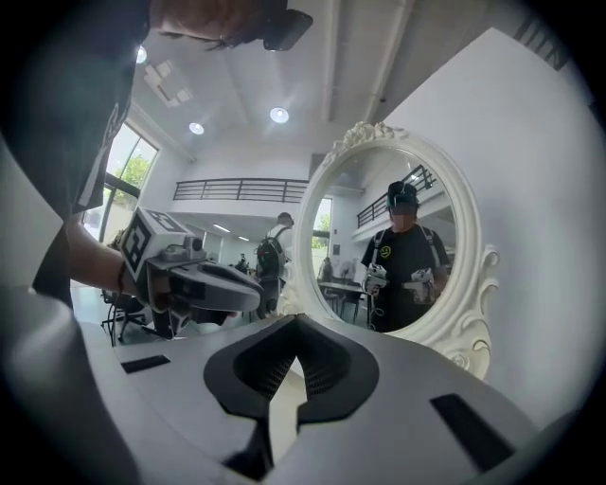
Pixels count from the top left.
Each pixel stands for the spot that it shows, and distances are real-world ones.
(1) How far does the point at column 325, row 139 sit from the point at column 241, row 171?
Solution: Around 316.3 centimeters.
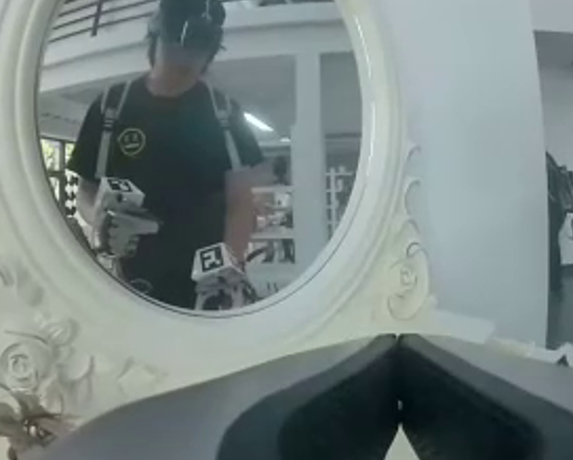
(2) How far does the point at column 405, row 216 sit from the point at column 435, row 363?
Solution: Around 48.5 centimeters.
